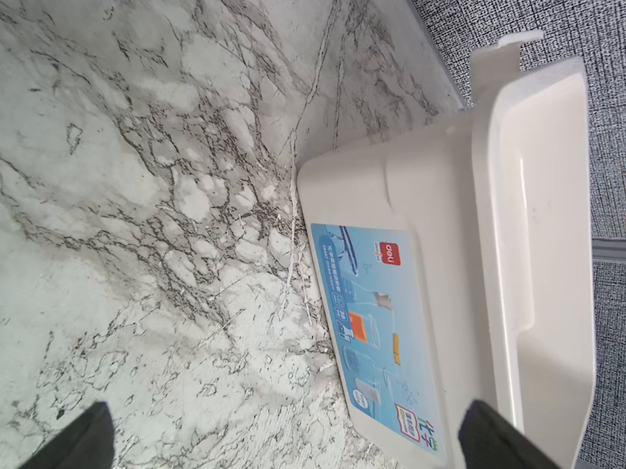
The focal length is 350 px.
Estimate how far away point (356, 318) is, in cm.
30.1
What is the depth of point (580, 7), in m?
0.42
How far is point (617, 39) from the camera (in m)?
0.44
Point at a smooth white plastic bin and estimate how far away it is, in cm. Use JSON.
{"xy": [446, 215], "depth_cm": 20.5}
